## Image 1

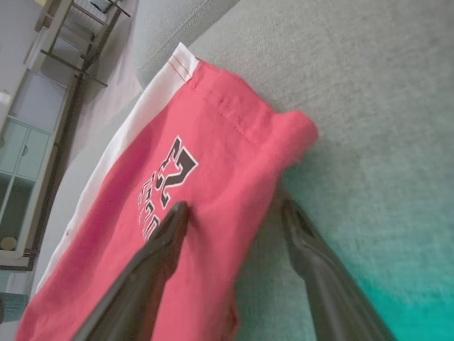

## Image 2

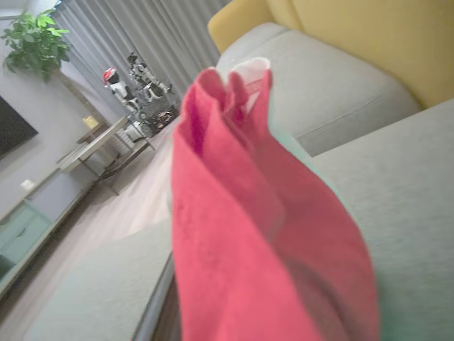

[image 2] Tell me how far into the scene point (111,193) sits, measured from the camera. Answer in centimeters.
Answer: 218.5 centimetres.
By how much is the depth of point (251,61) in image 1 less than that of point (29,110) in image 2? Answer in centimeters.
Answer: 229.0 centimetres.
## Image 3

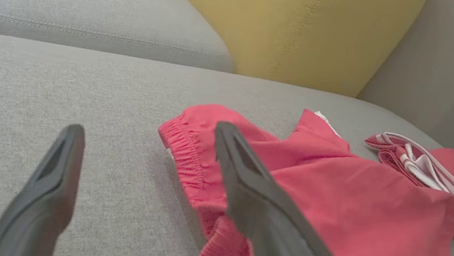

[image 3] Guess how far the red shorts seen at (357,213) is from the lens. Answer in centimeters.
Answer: 29.0 centimetres.
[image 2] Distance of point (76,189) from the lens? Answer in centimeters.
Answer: 230.2 centimetres.
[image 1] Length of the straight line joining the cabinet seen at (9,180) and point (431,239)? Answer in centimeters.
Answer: 237.6 centimetres.
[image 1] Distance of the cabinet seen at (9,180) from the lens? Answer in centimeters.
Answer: 173.2 centimetres.
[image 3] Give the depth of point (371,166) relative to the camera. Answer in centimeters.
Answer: 31.0 centimetres.
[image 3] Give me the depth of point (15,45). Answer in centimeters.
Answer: 33.3 centimetres.
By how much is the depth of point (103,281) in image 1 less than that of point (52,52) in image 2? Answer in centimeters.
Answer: 260.5 centimetres.
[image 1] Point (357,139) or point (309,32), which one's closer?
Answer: Point (357,139).
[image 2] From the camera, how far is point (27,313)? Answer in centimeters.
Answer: 125.6 centimetres.
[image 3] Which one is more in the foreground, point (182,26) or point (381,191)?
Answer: Point (381,191).
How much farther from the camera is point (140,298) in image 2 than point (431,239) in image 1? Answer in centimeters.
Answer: 19.5 centimetres.
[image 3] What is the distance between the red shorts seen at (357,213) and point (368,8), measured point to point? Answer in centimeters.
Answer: 53.4 centimetres.
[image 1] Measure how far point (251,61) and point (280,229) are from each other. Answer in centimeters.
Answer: 10.9 centimetres.
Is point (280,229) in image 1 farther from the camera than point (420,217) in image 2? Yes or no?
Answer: No.
